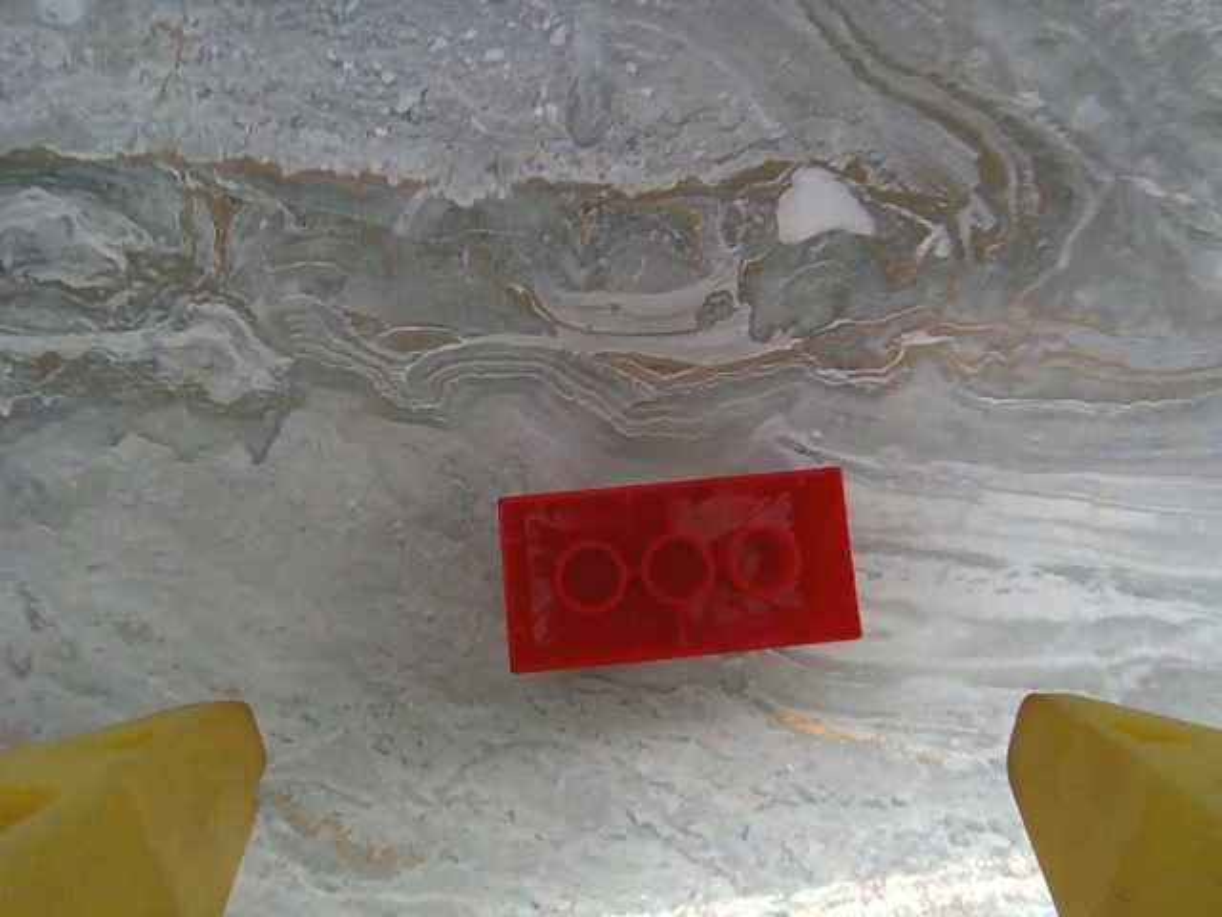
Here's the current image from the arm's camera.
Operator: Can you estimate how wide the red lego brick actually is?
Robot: Approx. 31 mm.
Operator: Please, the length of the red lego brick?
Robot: Approx. 64 mm.
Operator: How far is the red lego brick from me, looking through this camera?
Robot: Approx. 139 mm.
